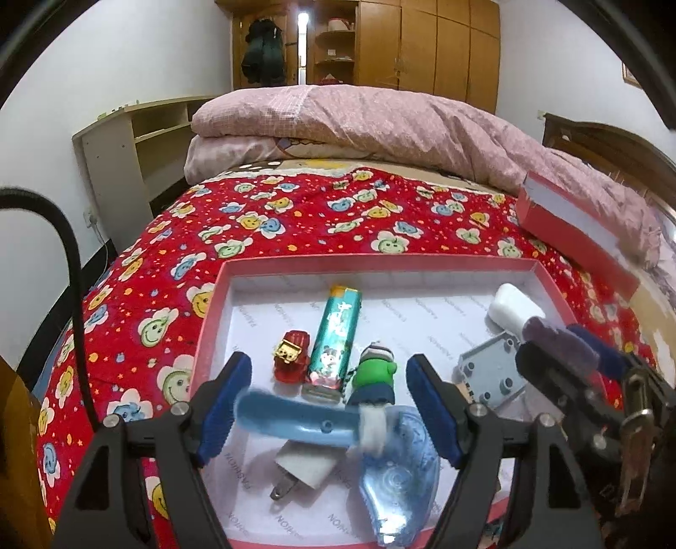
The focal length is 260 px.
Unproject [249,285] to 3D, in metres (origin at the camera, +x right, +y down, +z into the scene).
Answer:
(-0.057, -0.002, 0.183)

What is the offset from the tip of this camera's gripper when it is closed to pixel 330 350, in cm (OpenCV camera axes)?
(0.2, 0.2, 2.1)

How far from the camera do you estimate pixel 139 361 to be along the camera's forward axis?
14.5 cm

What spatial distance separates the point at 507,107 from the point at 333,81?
1.97m

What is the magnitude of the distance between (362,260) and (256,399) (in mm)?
121

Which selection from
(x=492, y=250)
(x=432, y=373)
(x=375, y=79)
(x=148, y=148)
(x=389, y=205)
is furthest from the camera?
(x=375, y=79)

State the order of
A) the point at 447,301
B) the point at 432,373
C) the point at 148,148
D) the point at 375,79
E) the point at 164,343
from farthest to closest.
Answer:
the point at 375,79 > the point at 148,148 > the point at 447,301 > the point at 164,343 > the point at 432,373

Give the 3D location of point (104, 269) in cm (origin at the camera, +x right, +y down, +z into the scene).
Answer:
(-118.8, -10.5, 100.3)

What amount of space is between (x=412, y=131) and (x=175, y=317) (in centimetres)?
64.4

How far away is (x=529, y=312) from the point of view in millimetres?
161

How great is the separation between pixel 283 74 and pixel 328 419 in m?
3.09

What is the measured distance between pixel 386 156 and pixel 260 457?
2.127ft

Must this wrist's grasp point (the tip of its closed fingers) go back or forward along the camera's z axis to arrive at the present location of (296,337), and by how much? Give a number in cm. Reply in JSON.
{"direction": "forward", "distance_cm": 2.8}

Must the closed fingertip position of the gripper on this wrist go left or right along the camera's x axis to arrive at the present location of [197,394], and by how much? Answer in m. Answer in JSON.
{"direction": "left", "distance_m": 0.046}

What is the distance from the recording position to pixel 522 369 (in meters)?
0.10

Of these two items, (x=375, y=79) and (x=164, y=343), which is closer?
(x=164, y=343)

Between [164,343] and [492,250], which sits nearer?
[164,343]

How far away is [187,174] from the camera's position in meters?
0.60

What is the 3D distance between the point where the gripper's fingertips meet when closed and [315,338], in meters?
0.04

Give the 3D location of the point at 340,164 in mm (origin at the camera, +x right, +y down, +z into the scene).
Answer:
(30, -282, 543)

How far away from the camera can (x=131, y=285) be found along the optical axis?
7.82 inches

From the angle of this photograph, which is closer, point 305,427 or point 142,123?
point 305,427

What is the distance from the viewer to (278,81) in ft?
6.87

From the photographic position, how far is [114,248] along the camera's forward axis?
1.07 metres

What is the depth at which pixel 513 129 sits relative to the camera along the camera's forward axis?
1.688 feet

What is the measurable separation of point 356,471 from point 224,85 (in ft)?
11.10

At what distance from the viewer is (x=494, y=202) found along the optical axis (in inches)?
16.35
